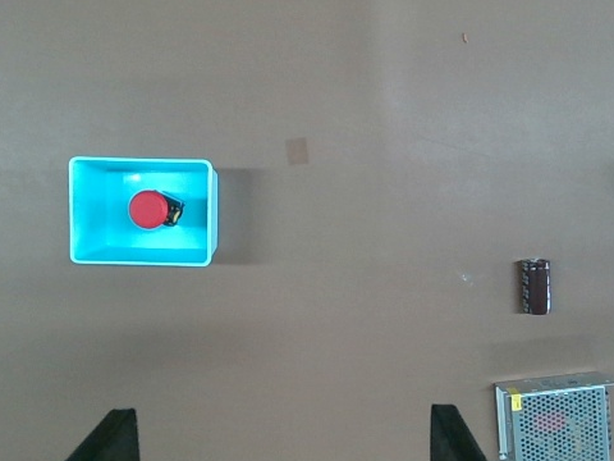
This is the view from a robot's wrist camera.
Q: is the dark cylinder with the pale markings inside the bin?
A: No, it's out on the bare surface, not in the bin.
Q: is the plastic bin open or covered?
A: open, no lid
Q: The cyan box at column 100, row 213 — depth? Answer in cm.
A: 55.9 cm
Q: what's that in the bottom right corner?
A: It's a metal case with a perforated grille, looks like a power supply.
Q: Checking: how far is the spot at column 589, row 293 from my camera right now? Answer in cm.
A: 57.9 cm
